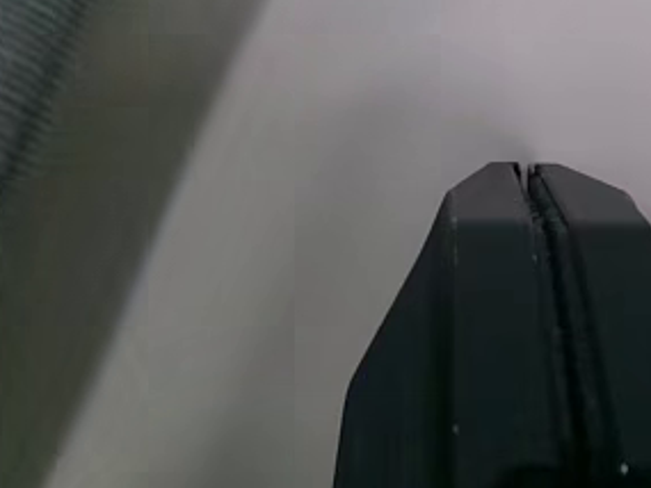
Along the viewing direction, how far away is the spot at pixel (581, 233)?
0.073 m.
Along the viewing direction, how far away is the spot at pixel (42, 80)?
0.092 m.
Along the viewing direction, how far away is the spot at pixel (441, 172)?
0.104 m.
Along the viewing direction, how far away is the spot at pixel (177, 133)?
0.108 m.
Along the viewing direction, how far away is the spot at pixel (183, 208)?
0.105 m.
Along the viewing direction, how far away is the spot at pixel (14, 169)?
0.091 m.
